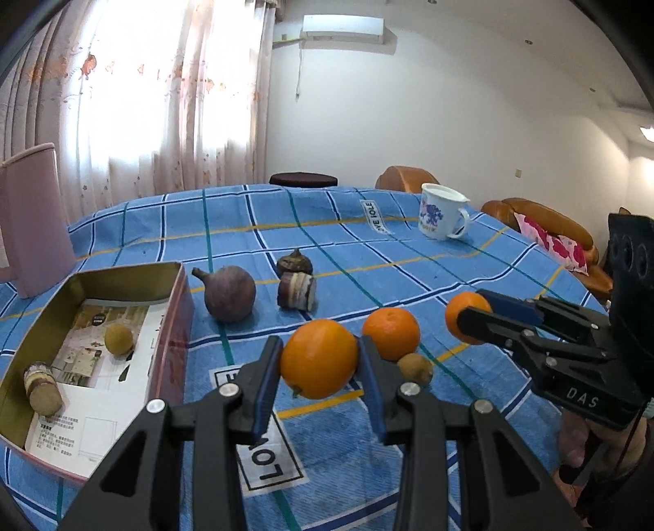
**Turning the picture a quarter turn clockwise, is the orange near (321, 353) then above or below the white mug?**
Above.

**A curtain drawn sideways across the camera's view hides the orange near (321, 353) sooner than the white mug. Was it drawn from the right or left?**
Left.

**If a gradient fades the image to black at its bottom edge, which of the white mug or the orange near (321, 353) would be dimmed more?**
The orange.

